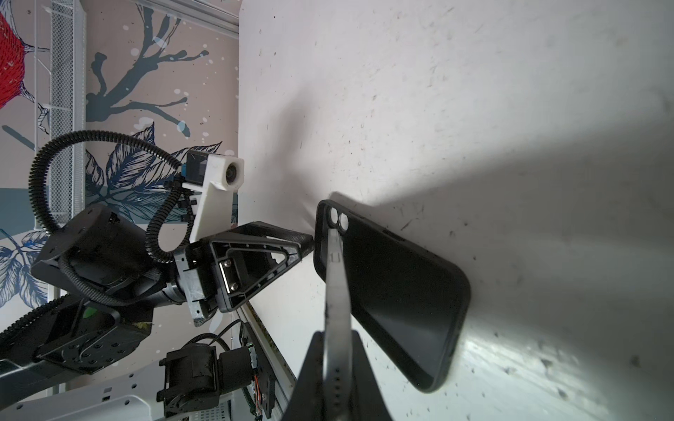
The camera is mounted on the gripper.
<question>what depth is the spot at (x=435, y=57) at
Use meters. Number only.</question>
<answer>0.134</answer>
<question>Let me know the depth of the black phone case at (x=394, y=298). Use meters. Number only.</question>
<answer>0.154</answer>
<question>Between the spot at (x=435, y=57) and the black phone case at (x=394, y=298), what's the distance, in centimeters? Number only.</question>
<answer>13.8</answer>
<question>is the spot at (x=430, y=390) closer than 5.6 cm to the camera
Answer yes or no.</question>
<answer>no</answer>
